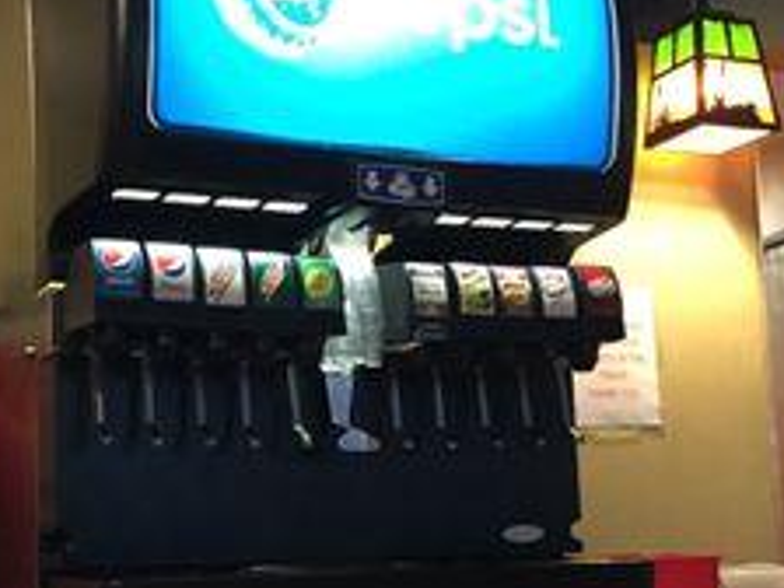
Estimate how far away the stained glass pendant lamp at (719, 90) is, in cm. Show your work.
Opposite edges: (709, 9), (709, 154)
Physical size ≈ 25.9 cm
Apparent size = 154 - 9 = 145 px
Focal length ≈ 1520 px
Distance from the camera = focal length * physical size / apparent size = 1520 * 25.9 / 145 = 271.5 cm
